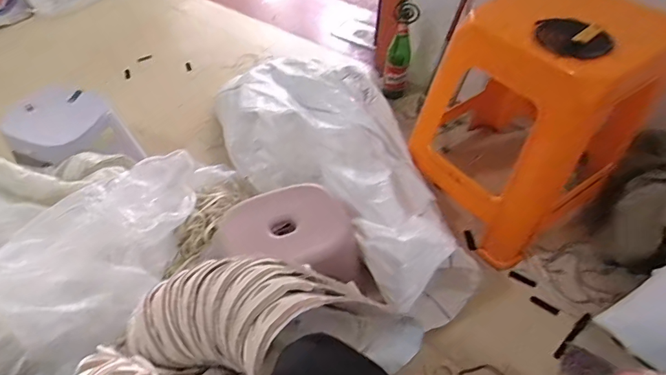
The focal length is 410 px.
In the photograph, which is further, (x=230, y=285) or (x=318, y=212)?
(x=318, y=212)

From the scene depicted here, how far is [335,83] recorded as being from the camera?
1146 millimetres

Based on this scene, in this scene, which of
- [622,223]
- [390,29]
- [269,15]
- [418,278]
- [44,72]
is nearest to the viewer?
[418,278]

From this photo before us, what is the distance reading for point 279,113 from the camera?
1.04 meters

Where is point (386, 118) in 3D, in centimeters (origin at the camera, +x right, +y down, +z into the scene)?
(13.6, -18.4, 113.5)

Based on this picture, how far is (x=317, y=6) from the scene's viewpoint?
6.881 ft

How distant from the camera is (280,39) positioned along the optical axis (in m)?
1.68

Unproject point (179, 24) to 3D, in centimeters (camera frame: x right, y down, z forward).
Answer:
(-71.5, -75.6, 183.0)

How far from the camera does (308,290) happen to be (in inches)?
21.31

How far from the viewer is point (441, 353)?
90.3 centimetres

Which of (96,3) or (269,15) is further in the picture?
(269,15)

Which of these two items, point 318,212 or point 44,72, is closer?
point 318,212

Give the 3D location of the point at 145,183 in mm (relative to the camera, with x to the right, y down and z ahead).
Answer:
(-405, -8, 839)

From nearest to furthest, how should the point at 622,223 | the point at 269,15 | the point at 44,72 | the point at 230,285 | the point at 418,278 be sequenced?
the point at 230,285, the point at 418,278, the point at 622,223, the point at 44,72, the point at 269,15

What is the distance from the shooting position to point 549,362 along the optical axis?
0.94 metres

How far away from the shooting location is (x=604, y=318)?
3.076ft

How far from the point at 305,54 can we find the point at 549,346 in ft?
4.16

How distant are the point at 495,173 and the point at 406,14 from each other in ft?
1.95

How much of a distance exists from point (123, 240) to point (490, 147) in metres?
1.11

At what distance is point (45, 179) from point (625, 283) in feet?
4.51

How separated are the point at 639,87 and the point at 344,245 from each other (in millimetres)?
709

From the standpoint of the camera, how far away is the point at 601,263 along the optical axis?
107.5 centimetres

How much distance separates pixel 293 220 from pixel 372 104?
448 mm
